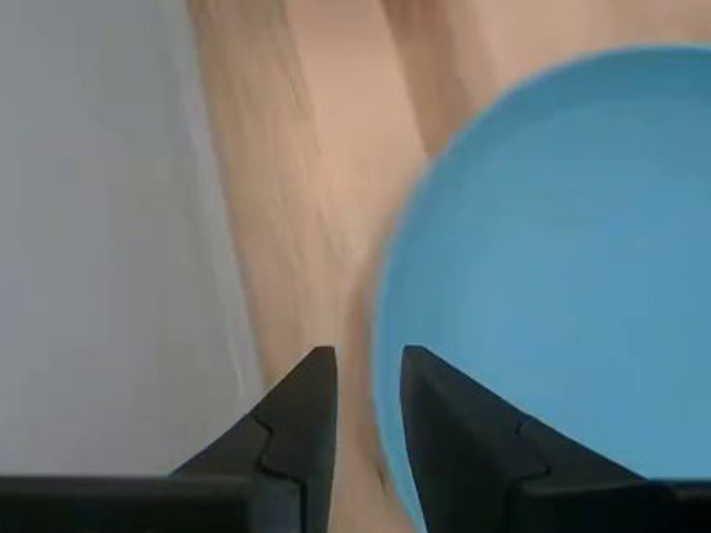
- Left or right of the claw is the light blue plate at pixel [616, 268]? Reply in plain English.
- The light blue plate at pixel [616, 268]? right.
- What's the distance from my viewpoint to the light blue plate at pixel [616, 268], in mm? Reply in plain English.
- 238 millimeters from the camera.
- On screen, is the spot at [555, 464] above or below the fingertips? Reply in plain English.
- The spot at [555, 464] appears below the fingertips in the 2D image.
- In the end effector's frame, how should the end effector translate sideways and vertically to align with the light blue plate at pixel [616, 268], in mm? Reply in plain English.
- It's 122 millimeters to the right and 26 millimeters down in the gripper's frame.
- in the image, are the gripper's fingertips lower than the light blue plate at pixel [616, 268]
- Yes.
